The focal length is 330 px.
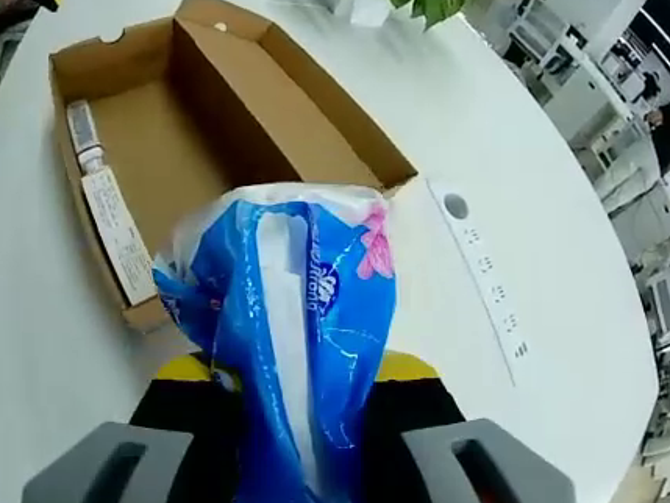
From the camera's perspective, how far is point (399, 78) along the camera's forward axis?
50.5 centimetres

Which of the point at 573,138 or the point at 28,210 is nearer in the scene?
the point at 28,210

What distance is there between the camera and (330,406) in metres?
0.074

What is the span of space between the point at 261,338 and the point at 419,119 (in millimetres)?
479

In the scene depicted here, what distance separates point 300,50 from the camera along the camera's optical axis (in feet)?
1.193

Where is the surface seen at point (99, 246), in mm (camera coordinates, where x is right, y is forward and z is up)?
(-171, 197, -2)

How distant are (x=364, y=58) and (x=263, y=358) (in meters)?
0.557

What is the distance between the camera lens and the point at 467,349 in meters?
0.337

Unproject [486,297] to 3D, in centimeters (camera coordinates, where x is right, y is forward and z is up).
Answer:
(18.7, 37.5, -6.1)

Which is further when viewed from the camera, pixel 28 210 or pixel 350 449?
pixel 28 210

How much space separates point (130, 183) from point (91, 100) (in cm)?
13.9

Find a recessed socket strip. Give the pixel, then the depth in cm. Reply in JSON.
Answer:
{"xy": [483, 266], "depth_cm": 39.3}

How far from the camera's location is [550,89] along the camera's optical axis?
2.384 m

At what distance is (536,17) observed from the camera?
78.69 inches

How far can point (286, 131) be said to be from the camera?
0.877 ft

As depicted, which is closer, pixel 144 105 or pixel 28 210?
pixel 28 210

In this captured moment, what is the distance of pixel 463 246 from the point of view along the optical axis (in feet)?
1.291

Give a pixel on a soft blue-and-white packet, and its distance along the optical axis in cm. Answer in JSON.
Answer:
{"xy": [295, 305], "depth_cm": 7.9}

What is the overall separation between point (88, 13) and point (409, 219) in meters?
0.637
